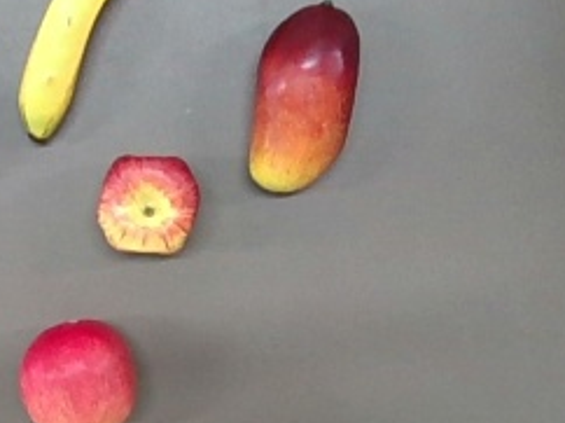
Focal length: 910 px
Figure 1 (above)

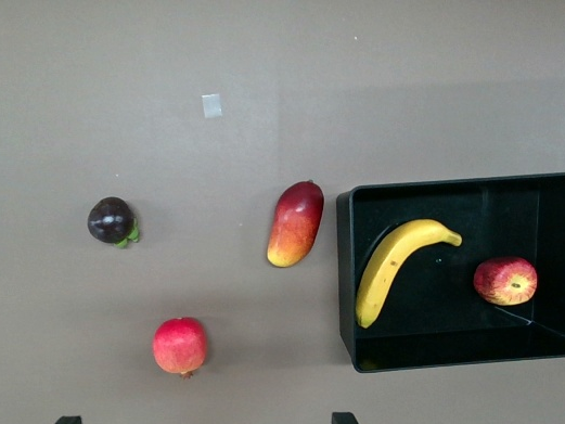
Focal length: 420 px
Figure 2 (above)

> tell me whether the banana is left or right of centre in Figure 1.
left
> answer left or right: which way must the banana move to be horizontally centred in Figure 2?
left
